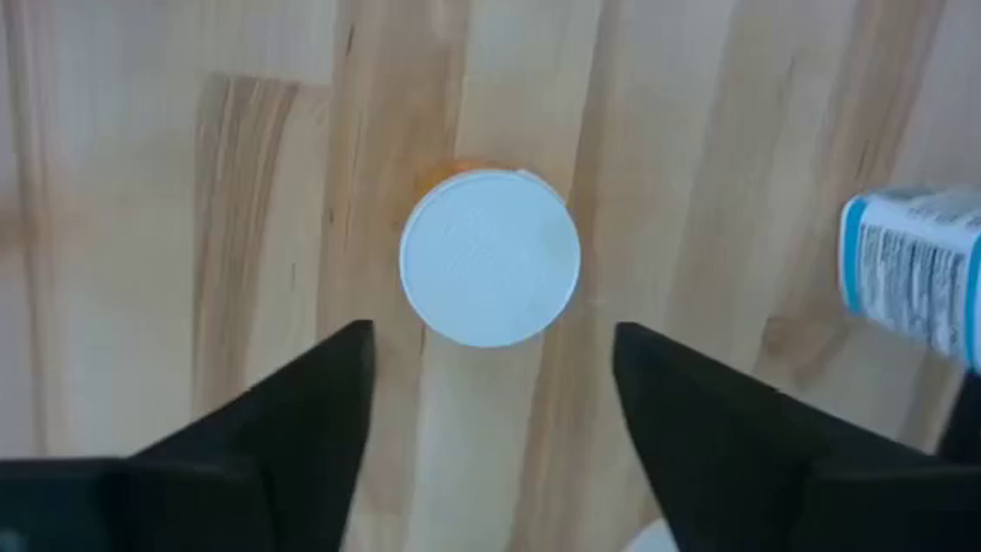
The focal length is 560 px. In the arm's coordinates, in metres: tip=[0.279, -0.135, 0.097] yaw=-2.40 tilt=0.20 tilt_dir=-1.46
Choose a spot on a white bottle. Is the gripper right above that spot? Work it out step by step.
White bottle: at (916, 231)
Going straight down, the gripper lands at: (473, 302)
Error right in the image ≈ 0.147 m
Error up in the image ≈ 0.011 m
Image right, in the arm's axes = (cos(yaw), sin(yaw)) = (cos(-2.40), sin(-2.40)) = (-0.737, -0.675)
Image up, in the arm's axes = (-sin(yaw), cos(yaw)) = (0.675, -0.737)
Move = error right × image right + error up × image up = 0.147 × (-0.737, -0.675) + 0.011 × (0.675, -0.737) = (-0.101, -0.107) m
Goal = tip + move = (0.279, -0.135) + (-0.101, -0.107) = (0.178, -0.242) m
Distance to move = √((-0.101)² + (-0.107)²) = 0.147 m
Lined up (within 0.02 m)? 0.147 ≥ 0.02, so no
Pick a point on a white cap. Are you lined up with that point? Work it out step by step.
White cap: at (488, 245)
Going straight down, the gripper lands at: (473, 302)
Error right in the image ≈ 0.004 m
Error up in the image ≈ 0.014 m
Image right, in the arm's axes = (cos(yaw), sin(yaw)) = (cos(-2.40), sin(-2.40)) = (-0.737, -0.675)
Image up, in the arm's axes = (-sin(yaw), cos(yaw)) = (0.675, -0.737)
Move = error right × image right + error up × image up = 0.004 × (-0.737, -0.675) + 0.014 × (0.675, -0.737) = (0.007, -0.013) m
Goal = tip + move = (0.279, -0.135) + (0.007, -0.013) = (0.286, -0.148) m
Distance to move = √(0.007² + (-0.013)²) = 0.015 m
Lined up (within 0.02 m)? 0.015 < 0.02, so yes
